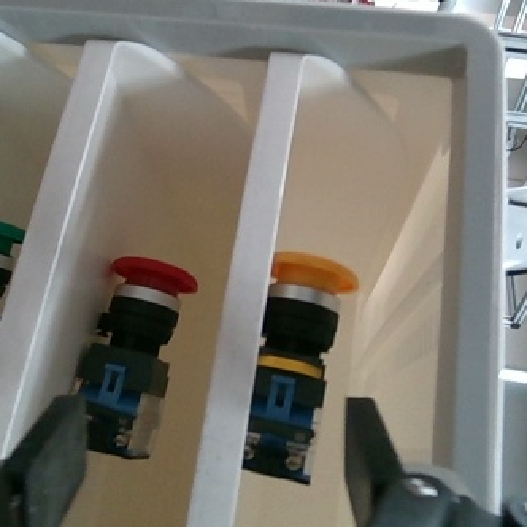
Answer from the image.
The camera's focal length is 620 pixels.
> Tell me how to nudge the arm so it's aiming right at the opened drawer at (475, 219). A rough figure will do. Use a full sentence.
The lateral and vertical move bringing the gripper in line with the opened drawer at (475, 219) is 8 cm to the right and 6 cm up.
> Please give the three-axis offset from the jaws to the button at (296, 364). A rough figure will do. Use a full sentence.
The displacement from the fingertips to the button at (296, 364) in the end-effector frame is 3 cm to the right, 1 cm up and 5 cm forward.
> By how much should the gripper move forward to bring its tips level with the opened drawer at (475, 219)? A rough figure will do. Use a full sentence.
Only counting the approach direction, the opened drawer at (475, 219) is forward of the fingertip plane by 2 cm.
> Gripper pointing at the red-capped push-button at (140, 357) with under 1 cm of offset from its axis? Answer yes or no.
no
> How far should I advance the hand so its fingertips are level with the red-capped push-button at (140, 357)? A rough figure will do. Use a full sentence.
The along-axis distance from the fingertips to the red-capped push-button at (140, 357) works out to 8 cm.
